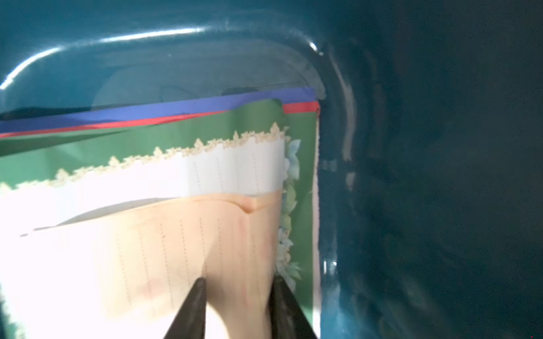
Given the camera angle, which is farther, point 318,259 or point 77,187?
point 318,259

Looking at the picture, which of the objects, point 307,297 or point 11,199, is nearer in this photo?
point 11,199

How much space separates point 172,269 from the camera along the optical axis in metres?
0.080

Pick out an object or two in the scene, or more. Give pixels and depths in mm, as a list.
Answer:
- tan sheet (184, 243): 80 mm

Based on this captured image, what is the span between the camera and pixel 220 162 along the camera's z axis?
0.248 ft

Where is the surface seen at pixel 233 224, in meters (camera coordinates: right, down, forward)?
(-0.014, 0.018, 0.078)

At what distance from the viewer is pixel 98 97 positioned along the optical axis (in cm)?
7.5

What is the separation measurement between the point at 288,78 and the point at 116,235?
0.082 metres

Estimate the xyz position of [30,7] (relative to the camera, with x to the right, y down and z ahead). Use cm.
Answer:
(-7.6, -4.8, 5.9)

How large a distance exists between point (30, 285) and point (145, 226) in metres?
0.045

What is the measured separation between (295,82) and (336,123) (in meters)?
0.022

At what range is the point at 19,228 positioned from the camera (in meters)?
0.066

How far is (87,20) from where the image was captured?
66 mm

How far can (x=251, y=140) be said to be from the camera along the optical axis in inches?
2.91

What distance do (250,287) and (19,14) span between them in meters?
0.112

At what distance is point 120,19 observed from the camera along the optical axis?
68mm

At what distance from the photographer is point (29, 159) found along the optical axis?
0.063m
